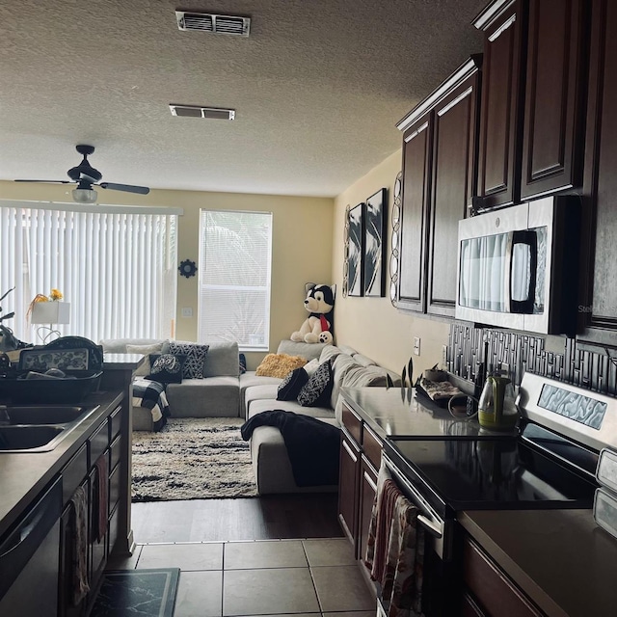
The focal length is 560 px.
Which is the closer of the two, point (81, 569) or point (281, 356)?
point (81, 569)

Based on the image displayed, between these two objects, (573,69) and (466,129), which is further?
(466,129)

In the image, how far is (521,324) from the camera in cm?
163

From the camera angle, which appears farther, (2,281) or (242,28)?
(2,281)

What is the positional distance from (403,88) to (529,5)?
1318 millimetres

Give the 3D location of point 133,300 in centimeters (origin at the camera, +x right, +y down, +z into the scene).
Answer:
(-208, -10, 672)

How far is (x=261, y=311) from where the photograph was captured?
6961 millimetres

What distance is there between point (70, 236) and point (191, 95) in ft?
13.1

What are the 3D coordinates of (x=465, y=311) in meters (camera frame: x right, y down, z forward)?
(0.57, 0.01, 2.06)

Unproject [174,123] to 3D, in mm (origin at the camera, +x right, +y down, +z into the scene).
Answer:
(-911, -1251, 3822)

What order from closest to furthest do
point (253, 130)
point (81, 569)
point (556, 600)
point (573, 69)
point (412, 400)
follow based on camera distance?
point (556, 600), point (573, 69), point (81, 569), point (412, 400), point (253, 130)

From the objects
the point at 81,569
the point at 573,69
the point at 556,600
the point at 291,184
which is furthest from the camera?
the point at 291,184

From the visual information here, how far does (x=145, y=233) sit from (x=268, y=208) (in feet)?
4.92

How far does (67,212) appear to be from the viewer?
6.55 metres

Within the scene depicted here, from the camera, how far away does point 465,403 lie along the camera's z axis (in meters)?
2.64

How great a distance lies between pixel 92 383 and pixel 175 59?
1.57 metres

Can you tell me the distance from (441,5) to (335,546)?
2681mm

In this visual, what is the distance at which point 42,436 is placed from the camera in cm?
218

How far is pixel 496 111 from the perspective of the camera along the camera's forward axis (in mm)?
1909

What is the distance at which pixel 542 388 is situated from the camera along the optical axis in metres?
2.04

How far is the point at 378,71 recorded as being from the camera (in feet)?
9.09

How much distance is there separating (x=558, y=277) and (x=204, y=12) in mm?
1671

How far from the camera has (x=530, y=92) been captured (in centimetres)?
169
